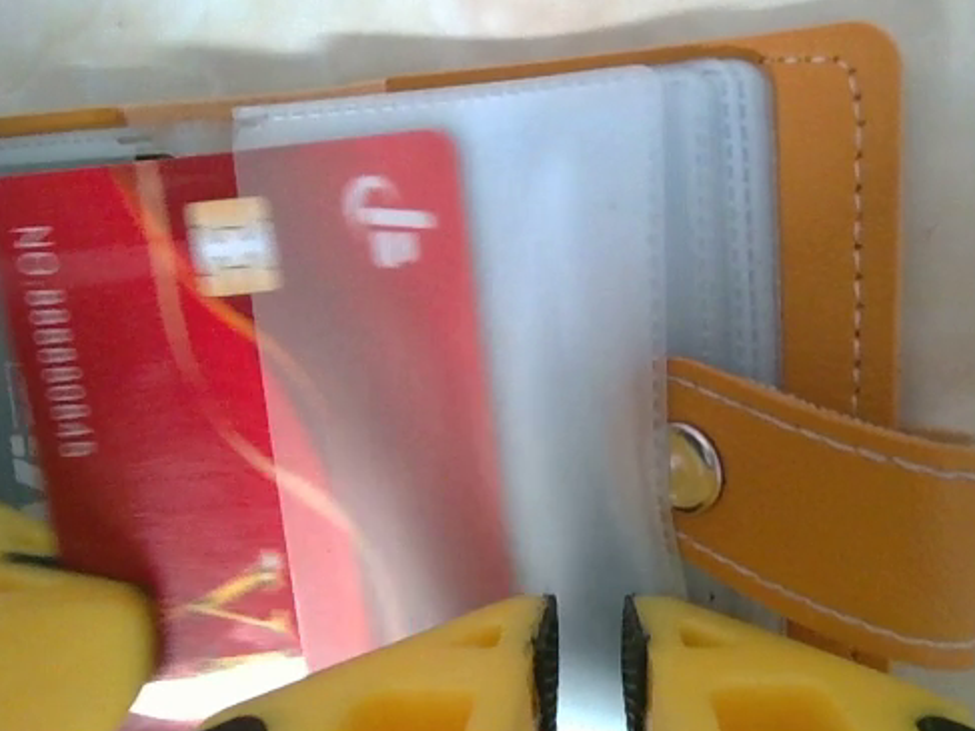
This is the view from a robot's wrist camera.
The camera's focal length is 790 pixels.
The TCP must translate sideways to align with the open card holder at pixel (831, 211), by 2.4 cm to the right.
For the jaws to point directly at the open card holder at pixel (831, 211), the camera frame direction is up.
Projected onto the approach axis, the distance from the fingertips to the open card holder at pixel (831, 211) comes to 0.8 cm.
